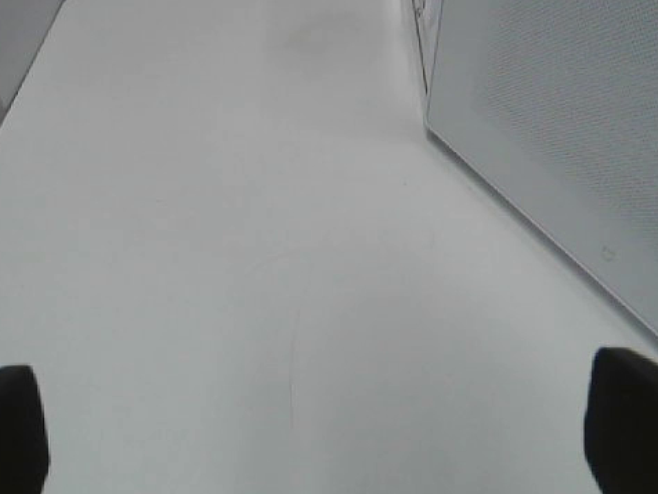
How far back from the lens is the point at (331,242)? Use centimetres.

47.2 centimetres

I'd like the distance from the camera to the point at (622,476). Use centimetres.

11.2 centimetres

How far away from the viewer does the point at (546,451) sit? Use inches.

14.7 inches

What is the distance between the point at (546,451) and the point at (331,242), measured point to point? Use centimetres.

18.7 centimetres

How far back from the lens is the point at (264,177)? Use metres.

0.514 metres

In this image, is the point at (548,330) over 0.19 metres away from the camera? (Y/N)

Y

